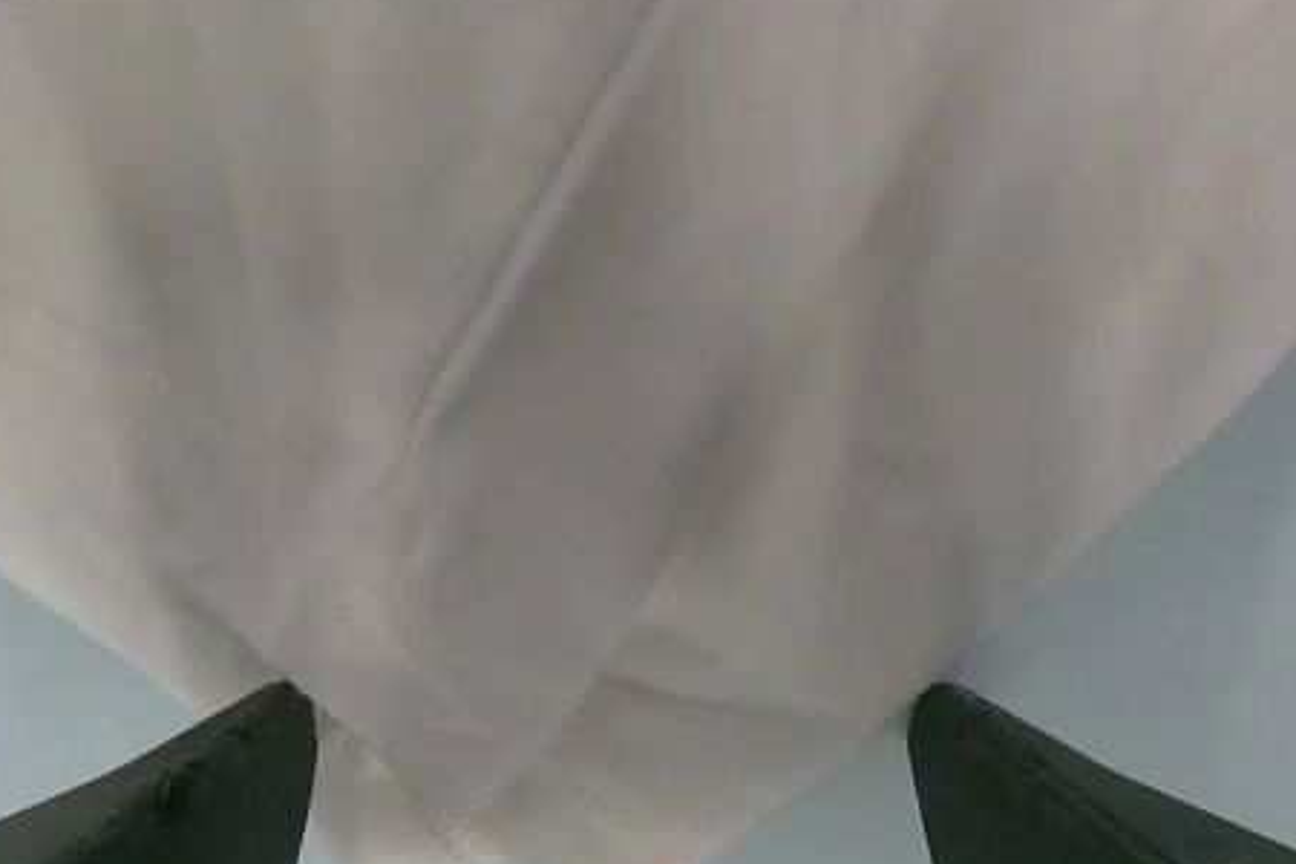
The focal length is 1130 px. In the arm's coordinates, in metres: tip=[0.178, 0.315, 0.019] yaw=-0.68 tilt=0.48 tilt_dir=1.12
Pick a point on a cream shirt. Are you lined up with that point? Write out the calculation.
Cream shirt: pixel (637, 321)
Going straight down, the gripper lands at: (611, 714)
Error right in the image ≈ 0.004 m
Error up in the image ≈ 0.052 m
Image right, in the arm's axes = (cos(yaw), sin(yaw)) = (cos(-0.68), sin(-0.68)) = (0.778, -0.629)
Image up, in the arm's axes = (-sin(yaw), cos(yaw)) = (0.629, 0.778)
Move = error right × image right + error up × image up = 0.004 × (0.778, -0.629) + 0.052 × (0.629, 0.778) = (0.036, 0.038) m
Target = tip + move = (0.178, 0.315) + (0.036, 0.038) = (0.214, 0.353) m
Length of the move = √(0.036² + 0.038²) = 0.052 m
Lined up (within 0.02 m)? 0.052 ≥ 0.02, so no
